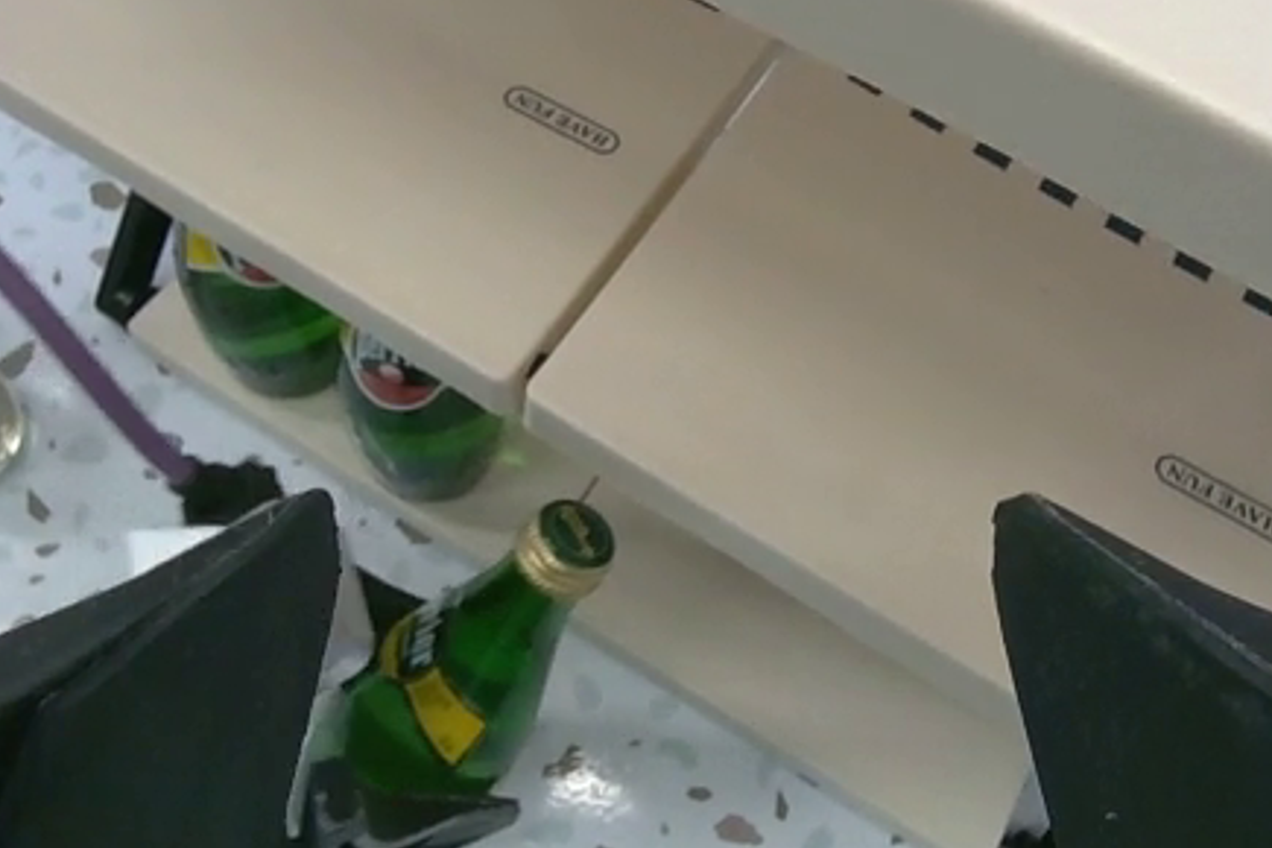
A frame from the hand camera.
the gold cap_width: 2.7 centimeters
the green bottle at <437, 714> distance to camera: 36.3 centimeters
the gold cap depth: 33.0 centimeters
